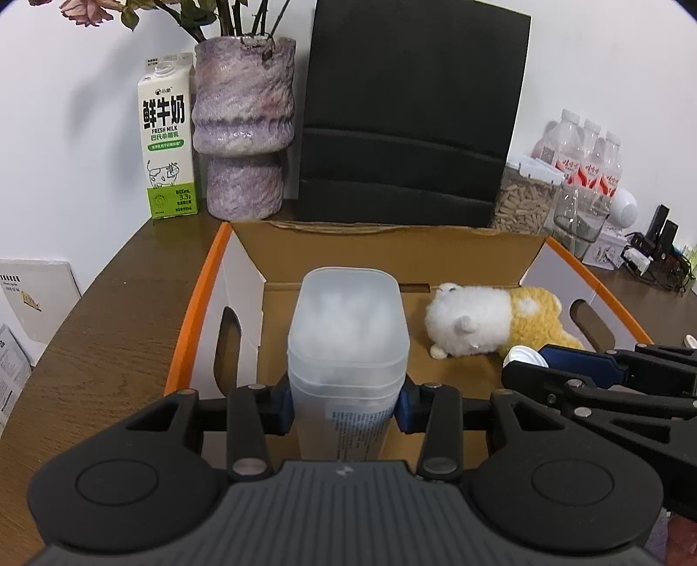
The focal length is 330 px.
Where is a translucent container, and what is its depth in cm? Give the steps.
Position in the image: (349, 337)
Edges: (288, 361), (406, 367)
Span in pixels = √((406 - 288)² + (367 - 361)²) = 118 px
True span ≈ 3.8 cm
Depth = focal length · true span / span in pixels = 330 · 3.8 / 118 = 10.6 cm
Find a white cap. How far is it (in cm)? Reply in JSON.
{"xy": [567, 115], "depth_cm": 37.5}
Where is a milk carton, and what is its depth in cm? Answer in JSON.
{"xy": [165, 85], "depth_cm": 30.3}
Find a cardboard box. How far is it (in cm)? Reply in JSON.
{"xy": [255, 268], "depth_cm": 28.0}
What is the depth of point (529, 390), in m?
0.139
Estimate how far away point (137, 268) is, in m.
0.313
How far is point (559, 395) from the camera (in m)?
0.116
